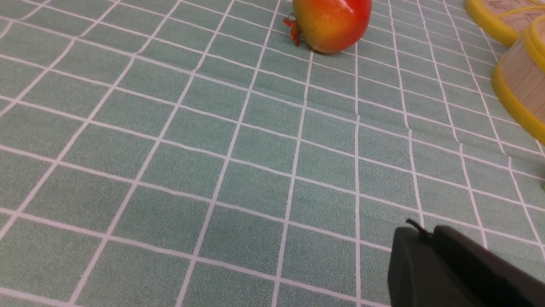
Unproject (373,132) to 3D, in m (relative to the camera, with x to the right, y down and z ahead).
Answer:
(0.085, -0.017, 0.324)

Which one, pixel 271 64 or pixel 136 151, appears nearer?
pixel 136 151

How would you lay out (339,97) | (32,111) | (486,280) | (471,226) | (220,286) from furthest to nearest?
(339,97) > (471,226) > (32,111) > (220,286) > (486,280)

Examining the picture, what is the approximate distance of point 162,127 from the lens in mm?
268

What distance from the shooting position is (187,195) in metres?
0.235

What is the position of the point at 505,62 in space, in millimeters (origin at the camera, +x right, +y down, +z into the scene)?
(261, -102, 436)

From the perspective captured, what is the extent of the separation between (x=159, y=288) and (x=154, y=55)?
0.198 metres

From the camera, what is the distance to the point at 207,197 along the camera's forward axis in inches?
9.36

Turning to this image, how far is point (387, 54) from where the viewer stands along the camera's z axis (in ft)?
1.407

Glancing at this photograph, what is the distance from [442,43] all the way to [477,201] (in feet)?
0.842

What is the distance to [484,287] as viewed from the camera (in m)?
0.086

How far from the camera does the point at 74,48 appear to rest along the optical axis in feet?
0.976

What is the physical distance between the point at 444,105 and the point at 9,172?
36.3 cm

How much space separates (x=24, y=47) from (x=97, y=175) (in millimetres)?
130

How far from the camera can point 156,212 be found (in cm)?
22.2

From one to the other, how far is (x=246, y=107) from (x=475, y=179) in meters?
0.197

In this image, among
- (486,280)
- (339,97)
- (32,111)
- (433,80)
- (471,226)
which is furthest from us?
(433,80)

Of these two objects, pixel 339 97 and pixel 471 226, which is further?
pixel 339 97

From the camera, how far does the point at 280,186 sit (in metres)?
0.259

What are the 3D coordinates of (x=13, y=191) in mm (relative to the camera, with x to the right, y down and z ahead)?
(-139, 20, 209)

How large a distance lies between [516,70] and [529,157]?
4.12 inches

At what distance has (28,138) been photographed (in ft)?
0.763

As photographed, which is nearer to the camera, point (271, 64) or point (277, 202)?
point (277, 202)
